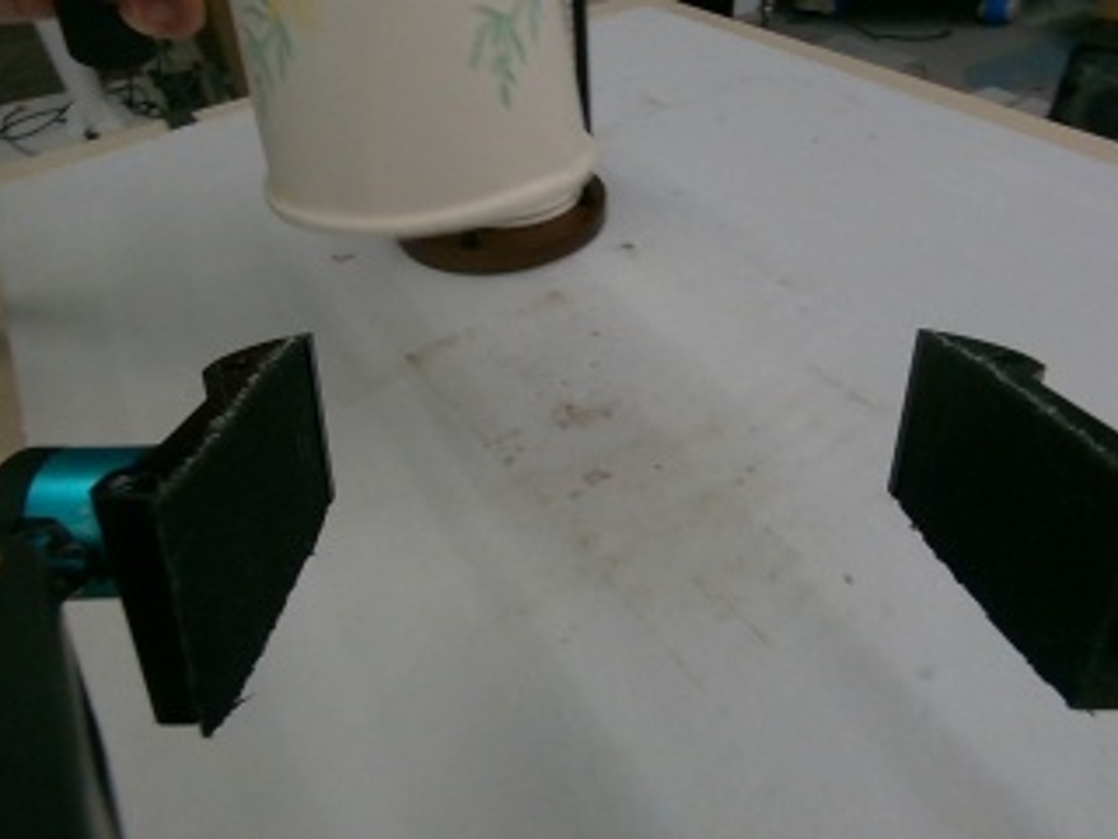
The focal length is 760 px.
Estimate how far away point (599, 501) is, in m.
0.245
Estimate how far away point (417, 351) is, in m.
0.310
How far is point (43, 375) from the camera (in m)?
0.316
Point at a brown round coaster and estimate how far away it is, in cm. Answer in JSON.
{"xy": [494, 249], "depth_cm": 34.2}
